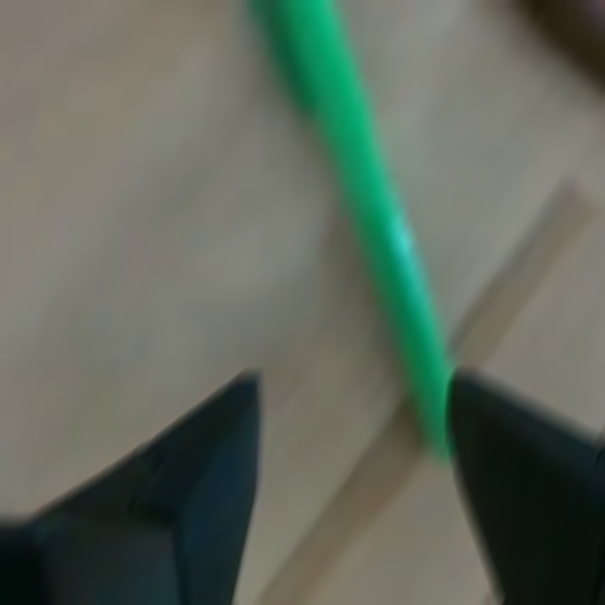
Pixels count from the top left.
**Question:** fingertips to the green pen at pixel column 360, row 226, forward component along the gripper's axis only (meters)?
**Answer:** Ignoring sideways offset, the green pen at pixel column 360, row 226 is ahead of the fingertips along the gripper's axis by 0.031 m.

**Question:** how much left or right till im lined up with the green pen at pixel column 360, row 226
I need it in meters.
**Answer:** Centering the tool tip on the green pen at pixel column 360, row 226 calls for a sideways translation of 0.001 m left.

